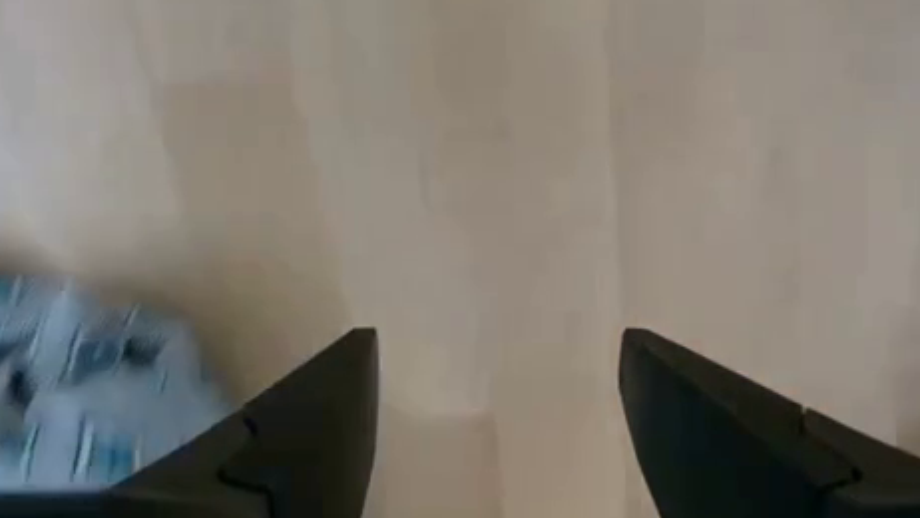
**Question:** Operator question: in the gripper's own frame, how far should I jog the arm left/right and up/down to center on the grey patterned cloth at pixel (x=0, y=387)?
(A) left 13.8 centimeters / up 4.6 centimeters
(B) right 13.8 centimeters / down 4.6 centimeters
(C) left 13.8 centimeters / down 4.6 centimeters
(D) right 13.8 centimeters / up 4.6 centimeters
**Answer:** C

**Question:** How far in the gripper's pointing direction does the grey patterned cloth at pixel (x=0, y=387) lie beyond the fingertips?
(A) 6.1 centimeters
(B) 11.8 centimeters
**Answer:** A

